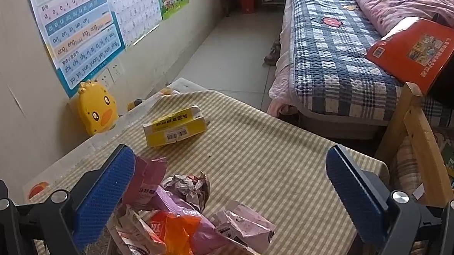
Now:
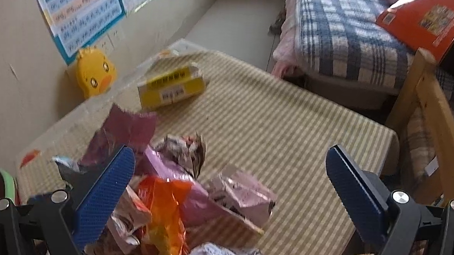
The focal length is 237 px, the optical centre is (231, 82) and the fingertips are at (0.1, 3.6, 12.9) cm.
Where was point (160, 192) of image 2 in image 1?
[172, 226]
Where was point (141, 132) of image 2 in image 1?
[153, 176]
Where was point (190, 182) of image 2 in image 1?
[198, 217]
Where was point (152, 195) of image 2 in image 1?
[164, 229]
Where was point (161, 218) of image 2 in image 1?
[174, 248]
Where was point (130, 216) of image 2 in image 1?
[146, 247]
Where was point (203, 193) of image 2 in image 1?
[209, 226]
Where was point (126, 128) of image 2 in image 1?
[139, 171]
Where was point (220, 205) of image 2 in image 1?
[225, 236]
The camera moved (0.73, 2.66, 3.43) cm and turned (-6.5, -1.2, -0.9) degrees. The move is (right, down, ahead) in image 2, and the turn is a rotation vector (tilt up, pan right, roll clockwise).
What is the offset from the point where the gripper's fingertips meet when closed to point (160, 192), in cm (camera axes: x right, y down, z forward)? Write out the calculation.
Same point in image 1: (172, 226)
Lens distortion: too large to triangulate
Estimated depth ≈ 22.5 cm
Right of the camera ≈ -7.5 cm
Down from the camera ≈ 11.8 cm
Offset = (right, down, depth) - fingertips = (-7.5, 11.8, 22.5) - (0.1, 3.6, 12.9) = (-7.6, 8.2, 9.6) cm
Would the fingertips close on that exact spot? no
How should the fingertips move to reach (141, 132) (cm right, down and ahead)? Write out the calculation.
Same point in image 1: (153, 176)
Lens distortion: too large to triangulate
Estimated depth ≈ 24.5 cm
Right of the camera ≈ -9.9 cm
Down from the camera ≈ 5.6 cm
Offset = (right, down, depth) - fingertips = (-9.9, 5.6, 24.5) - (0.1, 3.6, 12.9) = (-10.0, 2.0, 11.6) cm
Would the fingertips close on that exact spot? no
